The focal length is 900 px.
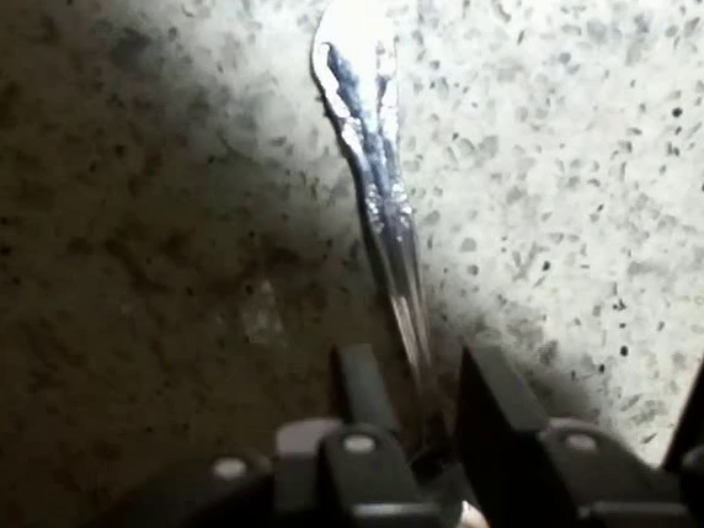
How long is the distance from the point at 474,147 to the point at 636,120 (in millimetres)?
41

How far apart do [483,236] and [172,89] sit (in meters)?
0.086

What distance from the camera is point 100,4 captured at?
0.202 m

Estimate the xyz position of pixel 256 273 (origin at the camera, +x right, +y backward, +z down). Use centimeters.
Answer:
(-2.4, -22.6, 0.2)

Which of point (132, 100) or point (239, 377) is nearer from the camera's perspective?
point (132, 100)

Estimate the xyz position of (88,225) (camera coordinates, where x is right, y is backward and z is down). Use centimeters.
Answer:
(-6.4, -21.5, -0.9)

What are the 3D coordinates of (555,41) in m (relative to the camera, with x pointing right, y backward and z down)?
(0.048, -0.225, -0.053)

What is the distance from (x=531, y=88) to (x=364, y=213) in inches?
1.96

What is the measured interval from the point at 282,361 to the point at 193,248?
0.038 meters

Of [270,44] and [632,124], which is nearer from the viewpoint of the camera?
[270,44]

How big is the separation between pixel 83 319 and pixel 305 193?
6.4cm

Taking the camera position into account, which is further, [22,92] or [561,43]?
[561,43]

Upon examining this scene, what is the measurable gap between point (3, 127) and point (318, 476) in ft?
0.420

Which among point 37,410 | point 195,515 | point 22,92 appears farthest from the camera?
point 37,410

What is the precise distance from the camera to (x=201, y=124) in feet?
0.701

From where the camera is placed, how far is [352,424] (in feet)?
0.440

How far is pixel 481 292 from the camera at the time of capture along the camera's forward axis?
23.9 centimetres

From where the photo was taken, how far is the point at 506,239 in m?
0.236

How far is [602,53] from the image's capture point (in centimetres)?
22.8

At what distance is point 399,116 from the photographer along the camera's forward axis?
22.3 centimetres

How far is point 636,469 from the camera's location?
0.127 m

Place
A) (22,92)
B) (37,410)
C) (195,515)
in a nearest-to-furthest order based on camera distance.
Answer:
1. (195,515)
2. (22,92)
3. (37,410)

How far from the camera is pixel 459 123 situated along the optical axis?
22.6 cm
